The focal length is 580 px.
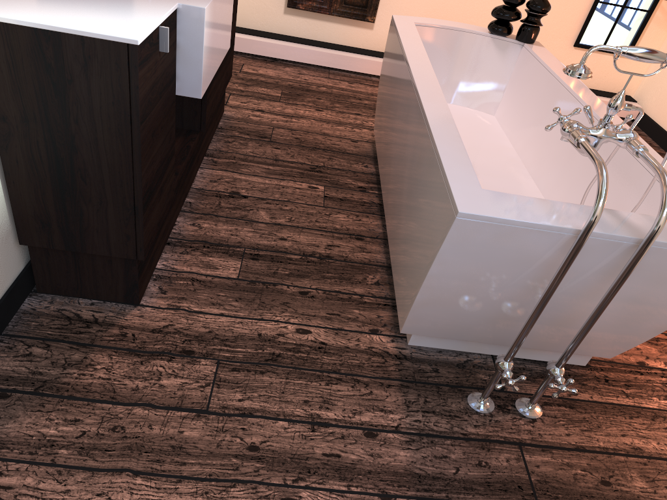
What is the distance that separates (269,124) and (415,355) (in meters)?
1.87

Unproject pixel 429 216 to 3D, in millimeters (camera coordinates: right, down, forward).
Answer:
(266, -157, 1596)

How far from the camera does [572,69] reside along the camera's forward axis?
4.56 feet

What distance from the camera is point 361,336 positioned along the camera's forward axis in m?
1.96

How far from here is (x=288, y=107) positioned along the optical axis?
3.55 metres

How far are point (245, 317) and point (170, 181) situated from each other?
0.53 meters

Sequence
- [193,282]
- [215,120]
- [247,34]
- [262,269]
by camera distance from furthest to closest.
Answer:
[247,34] → [215,120] → [262,269] → [193,282]

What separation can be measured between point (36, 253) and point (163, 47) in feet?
2.40

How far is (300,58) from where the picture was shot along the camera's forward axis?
4253 millimetres

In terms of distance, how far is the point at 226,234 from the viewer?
2309 millimetres

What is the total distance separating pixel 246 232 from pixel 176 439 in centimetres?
102

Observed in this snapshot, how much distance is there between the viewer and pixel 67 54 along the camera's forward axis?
1341 mm

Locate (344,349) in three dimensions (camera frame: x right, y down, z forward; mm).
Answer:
(35, 250, 1893)

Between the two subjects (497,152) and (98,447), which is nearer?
(98,447)

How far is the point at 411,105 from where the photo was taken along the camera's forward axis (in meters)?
2.10

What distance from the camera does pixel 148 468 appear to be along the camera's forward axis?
4.73 ft

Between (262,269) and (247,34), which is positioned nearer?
(262,269)

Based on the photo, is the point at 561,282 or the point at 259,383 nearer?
the point at 561,282

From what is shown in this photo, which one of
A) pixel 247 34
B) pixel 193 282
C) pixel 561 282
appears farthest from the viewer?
pixel 247 34

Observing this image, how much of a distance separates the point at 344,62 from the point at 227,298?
2.84 m

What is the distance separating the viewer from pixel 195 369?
5.63ft

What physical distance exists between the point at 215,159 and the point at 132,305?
1146 millimetres

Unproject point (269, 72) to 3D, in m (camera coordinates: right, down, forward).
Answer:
(-0.44, -1.40, 4.03)
